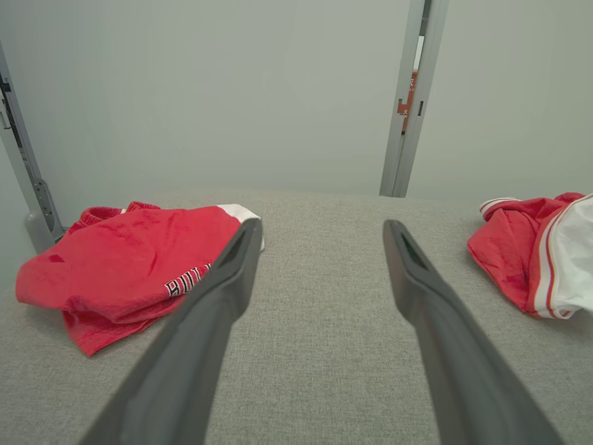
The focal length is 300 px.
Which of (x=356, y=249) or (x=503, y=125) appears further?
(x=503, y=125)

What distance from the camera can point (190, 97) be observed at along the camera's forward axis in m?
0.730

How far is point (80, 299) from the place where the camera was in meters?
0.231

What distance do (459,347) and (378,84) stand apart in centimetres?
73.7

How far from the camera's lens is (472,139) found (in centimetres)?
73.6

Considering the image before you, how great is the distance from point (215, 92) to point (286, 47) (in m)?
0.200

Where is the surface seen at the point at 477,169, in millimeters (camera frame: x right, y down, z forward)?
(483, -141, 772)

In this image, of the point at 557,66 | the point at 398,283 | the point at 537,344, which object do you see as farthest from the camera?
the point at 557,66

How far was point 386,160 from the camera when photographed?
77.7cm

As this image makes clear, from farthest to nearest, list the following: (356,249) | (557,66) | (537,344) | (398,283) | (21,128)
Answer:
(21,128) → (557,66) → (356,249) → (537,344) → (398,283)

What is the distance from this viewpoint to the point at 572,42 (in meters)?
0.612

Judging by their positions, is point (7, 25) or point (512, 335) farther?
point (7, 25)

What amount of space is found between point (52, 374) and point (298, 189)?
66.7 centimetres

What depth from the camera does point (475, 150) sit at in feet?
2.454

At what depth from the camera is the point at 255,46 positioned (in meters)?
0.666

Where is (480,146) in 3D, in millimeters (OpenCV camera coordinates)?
(472, -196, 741)

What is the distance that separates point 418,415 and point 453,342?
186mm

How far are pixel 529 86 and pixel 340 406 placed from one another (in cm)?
82.7

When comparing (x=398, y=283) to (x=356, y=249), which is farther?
(x=356, y=249)

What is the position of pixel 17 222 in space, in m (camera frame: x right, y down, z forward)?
(-0.587, -0.001, 0.633)

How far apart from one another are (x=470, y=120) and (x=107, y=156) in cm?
95.1

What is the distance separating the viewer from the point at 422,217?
43.7cm

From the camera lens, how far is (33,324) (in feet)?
0.871
